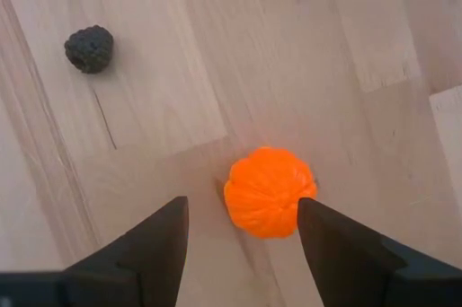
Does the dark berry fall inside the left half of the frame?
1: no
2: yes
2
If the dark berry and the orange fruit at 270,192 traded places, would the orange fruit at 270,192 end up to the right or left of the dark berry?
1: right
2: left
2
